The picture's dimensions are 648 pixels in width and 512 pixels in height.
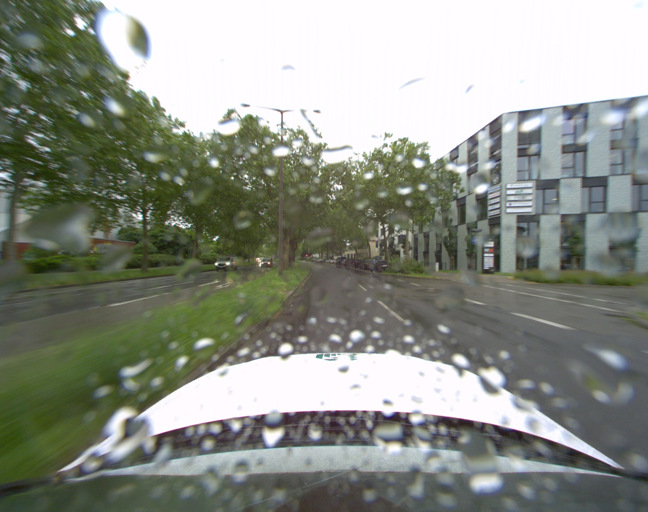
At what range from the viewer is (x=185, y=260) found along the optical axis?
46.4m

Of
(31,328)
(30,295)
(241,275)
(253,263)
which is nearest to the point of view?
(31,328)

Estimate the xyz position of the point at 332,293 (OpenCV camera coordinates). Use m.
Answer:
(0.40, 1.65, 10.93)

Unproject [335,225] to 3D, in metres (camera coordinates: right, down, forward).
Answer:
(2.67, -6.84, 57.66)

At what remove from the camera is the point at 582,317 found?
6347 mm

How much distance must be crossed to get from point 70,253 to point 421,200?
4054 cm

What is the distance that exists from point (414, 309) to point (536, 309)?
149 inches

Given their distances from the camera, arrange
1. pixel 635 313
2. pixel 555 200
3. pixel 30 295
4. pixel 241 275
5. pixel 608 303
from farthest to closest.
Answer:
pixel 555 200
pixel 241 275
pixel 30 295
pixel 608 303
pixel 635 313

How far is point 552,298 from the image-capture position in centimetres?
946

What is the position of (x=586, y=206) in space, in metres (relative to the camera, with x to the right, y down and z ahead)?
(28.17, -5.18, 25.87)

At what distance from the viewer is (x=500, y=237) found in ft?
92.3

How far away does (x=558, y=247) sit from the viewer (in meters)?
25.7

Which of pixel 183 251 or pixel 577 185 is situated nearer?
pixel 577 185

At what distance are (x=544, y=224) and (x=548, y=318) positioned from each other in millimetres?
27438

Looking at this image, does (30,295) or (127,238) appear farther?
(127,238)

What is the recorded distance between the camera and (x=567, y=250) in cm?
2555

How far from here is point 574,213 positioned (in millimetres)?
25410

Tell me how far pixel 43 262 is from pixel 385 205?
107 feet

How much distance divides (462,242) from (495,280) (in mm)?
19133

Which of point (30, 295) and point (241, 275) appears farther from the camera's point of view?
point (241, 275)

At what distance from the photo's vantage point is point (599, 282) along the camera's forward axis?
15.6 metres

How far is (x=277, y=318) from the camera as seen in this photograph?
728 centimetres

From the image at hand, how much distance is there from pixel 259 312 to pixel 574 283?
2048 centimetres
